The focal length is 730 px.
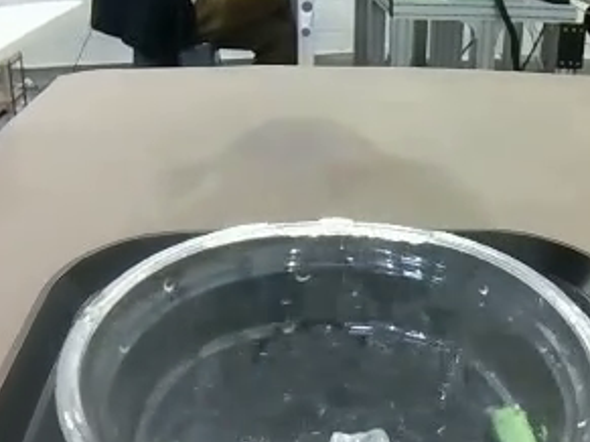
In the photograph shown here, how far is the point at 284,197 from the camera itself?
1.412 feet

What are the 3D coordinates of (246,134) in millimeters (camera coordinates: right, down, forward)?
(-36, -64, 533)

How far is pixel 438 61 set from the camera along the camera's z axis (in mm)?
2521

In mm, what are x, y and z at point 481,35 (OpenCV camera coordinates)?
(589, -599, 2235)

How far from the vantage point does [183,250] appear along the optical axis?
0.137 metres

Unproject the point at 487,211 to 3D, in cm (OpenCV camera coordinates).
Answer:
(11.2, -0.6, 41.5)

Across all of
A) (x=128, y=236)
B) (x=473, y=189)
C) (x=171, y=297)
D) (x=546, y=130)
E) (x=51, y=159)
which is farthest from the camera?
(x=546, y=130)

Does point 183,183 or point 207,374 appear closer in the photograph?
point 207,374

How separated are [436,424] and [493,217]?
280mm

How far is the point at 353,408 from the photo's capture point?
0.150m

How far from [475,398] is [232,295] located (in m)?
0.053

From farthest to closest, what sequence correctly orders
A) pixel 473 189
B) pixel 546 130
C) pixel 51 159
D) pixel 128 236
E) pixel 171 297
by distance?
pixel 546 130, pixel 51 159, pixel 473 189, pixel 128 236, pixel 171 297

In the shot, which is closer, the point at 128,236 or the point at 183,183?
the point at 128,236

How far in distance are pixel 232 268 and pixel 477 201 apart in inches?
12.19

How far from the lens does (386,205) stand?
1.385ft

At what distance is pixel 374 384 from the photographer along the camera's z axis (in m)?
0.149

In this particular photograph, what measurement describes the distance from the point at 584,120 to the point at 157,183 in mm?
365

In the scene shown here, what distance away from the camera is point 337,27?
10.240 ft

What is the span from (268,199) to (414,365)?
0.290 m

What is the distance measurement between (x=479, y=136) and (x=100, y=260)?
315 mm

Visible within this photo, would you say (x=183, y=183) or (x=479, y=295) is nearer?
(x=479, y=295)

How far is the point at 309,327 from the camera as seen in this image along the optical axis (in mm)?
150

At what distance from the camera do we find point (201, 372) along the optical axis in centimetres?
14.3
